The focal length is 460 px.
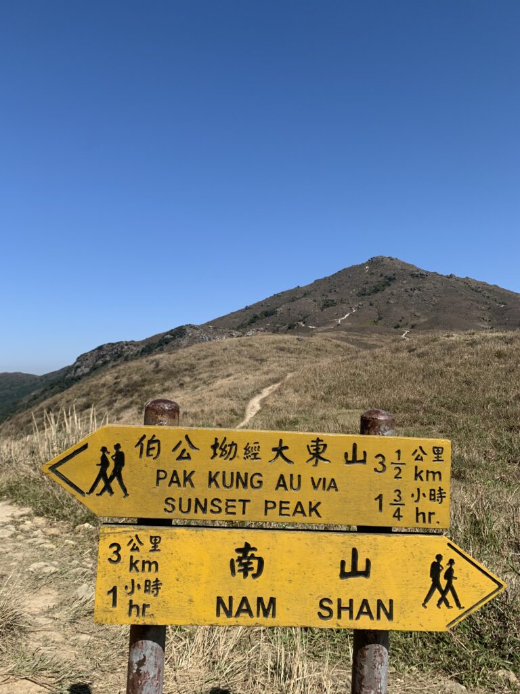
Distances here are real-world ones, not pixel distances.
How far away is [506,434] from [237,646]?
7.94m

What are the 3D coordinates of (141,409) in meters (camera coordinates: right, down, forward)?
(-6.30, 3.34, 24.34)

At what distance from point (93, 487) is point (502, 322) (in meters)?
79.1

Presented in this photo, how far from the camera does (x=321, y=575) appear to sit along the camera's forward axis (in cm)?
203

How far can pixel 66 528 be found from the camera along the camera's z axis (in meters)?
5.52

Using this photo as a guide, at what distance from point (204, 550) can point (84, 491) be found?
0.60 m

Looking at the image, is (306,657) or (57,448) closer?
(306,657)

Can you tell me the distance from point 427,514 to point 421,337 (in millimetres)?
22134

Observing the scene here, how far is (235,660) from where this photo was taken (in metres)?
3.02

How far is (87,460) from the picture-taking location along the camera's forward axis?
6.81 ft

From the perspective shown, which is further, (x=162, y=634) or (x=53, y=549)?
(x=53, y=549)

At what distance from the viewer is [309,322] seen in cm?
7569

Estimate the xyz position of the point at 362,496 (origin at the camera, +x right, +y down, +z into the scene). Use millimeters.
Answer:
(467, 680, 2080)

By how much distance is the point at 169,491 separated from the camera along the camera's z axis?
6.79ft

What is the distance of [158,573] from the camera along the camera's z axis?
6.61 feet

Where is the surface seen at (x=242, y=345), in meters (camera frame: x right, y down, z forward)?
(-1.48, -0.08, 37.59)

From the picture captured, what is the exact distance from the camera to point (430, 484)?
6.89 ft

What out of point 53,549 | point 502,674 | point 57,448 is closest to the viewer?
point 502,674

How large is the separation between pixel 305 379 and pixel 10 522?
595 inches

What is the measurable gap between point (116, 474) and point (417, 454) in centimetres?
139

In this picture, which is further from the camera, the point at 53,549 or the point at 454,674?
the point at 53,549

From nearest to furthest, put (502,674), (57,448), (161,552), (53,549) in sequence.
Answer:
(161,552)
(502,674)
(53,549)
(57,448)

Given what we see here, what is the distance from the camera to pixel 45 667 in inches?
117
